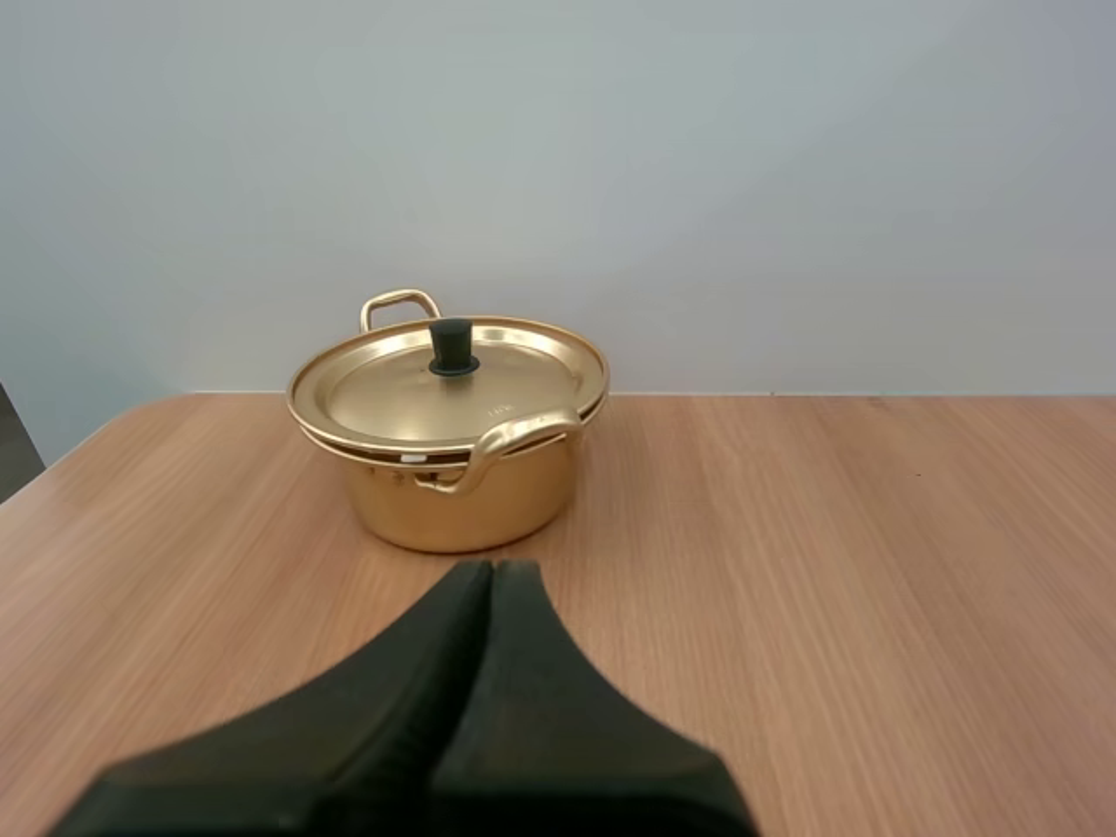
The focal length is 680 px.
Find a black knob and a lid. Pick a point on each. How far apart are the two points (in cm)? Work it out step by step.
Black knob: at (452, 344), depth ≈ 35.5 cm
Lid: at (445, 377), depth ≈ 35.6 cm
Offset across the image ≈ 1.8 cm
Depth offset = 35.6 - 35.5 = 0.1 cm
Total distance = √(offset across the image² + depth offset²) = √(1.8² + 0.1²) = 1.8 cm
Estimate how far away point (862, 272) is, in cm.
45.2
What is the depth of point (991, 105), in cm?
39.8
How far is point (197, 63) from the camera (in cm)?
40.3
